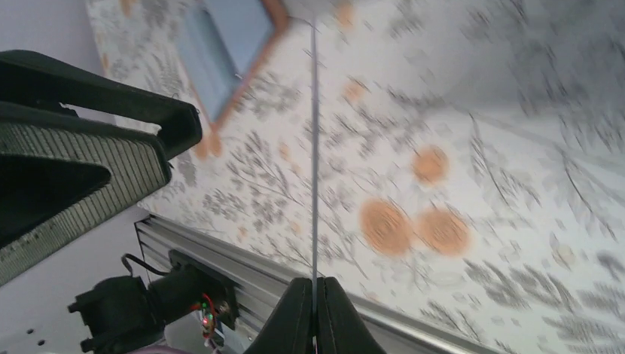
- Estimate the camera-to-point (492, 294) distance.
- About 17.1 centimetres.
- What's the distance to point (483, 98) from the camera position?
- About 15.3 centimetres.
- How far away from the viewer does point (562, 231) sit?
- About 14.2 centimetres.
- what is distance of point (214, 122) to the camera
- About 34.2 centimetres.
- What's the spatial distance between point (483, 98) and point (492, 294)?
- About 10.3 centimetres.
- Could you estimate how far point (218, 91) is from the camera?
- About 29.7 centimetres.
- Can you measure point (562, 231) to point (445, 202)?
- About 5.3 centimetres.
